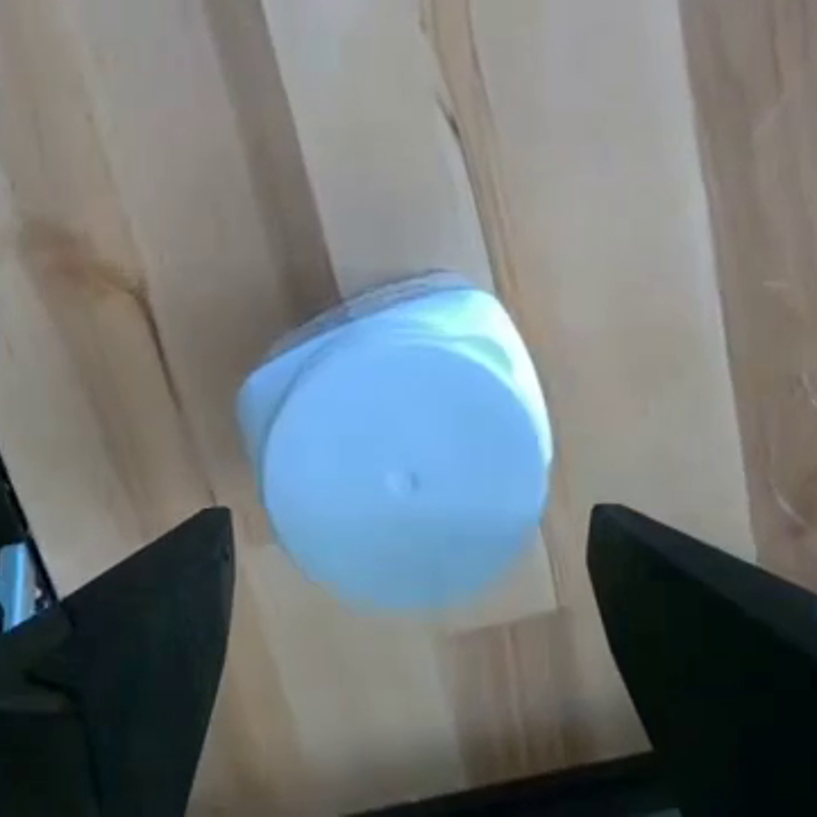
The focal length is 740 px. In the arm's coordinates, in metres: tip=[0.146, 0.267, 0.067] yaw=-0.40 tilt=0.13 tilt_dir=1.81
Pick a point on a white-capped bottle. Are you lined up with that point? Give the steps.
White-capped bottle: pixel (400, 468)
Where the gripper would land: (425, 535)
Gap right in the image: about -0.004 m
Gap up in the image: about 0.014 m
Image right, in the arm's axes = (cos(yaw), sin(yaw)) = (cos(-0.40), sin(-0.40)) = (0.921, -0.389)
Image up, in the arm's axes = (-sin(yaw), cos(yaw)) = (0.389, 0.921)
Move = gap right * image right + gap up * image up = -0.004 * (0.921, -0.389) + 0.014 * (0.389, 0.921) = (0.002, 0.014) m
Goal = tip + move = (0.146, 0.267) + (0.002, 0.014) = (0.148, 0.281) m
Distance to move = sqrt(0.002^2 + 0.014^2) = 0.014 m
Lined up (within 0.02 m)? 0.014 < 0.02, so yes
